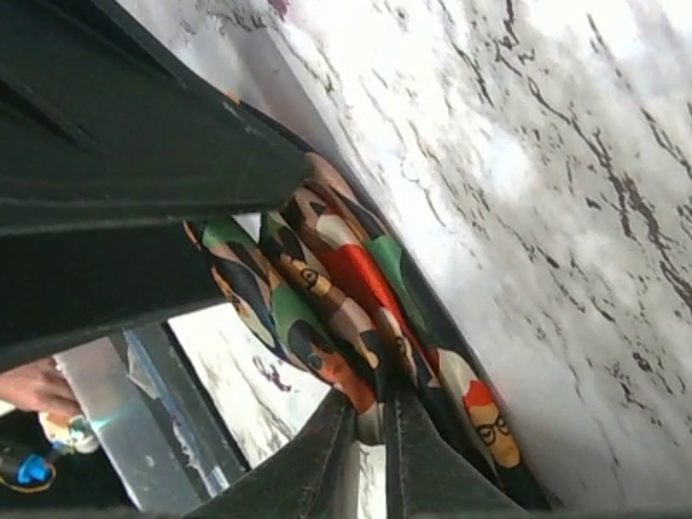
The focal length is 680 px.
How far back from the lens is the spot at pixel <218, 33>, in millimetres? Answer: About 160 mm
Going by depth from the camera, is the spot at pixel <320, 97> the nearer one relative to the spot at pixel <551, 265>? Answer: No
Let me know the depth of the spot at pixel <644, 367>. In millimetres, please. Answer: About 92 mm
